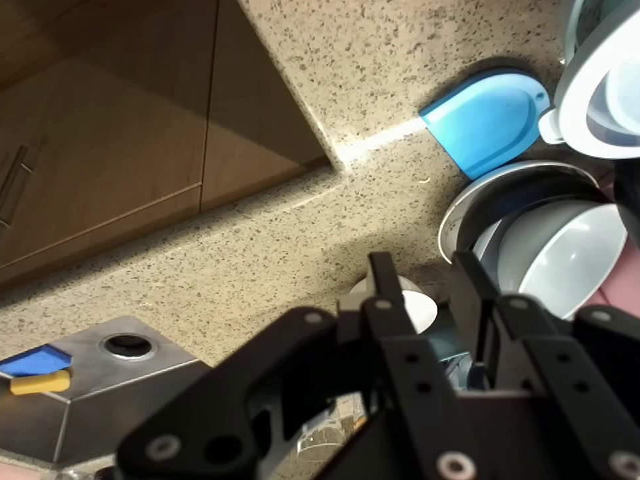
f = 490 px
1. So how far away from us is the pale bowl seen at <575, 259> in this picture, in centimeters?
Depth: 50.5 cm.
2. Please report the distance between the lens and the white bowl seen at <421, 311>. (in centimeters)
I'd say 59.9 cm.
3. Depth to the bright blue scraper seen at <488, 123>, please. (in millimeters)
453 mm.
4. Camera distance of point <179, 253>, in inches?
Somewhere near 22.3 in.
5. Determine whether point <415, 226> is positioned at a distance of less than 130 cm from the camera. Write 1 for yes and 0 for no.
1
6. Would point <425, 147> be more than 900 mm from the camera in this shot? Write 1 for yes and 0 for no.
0
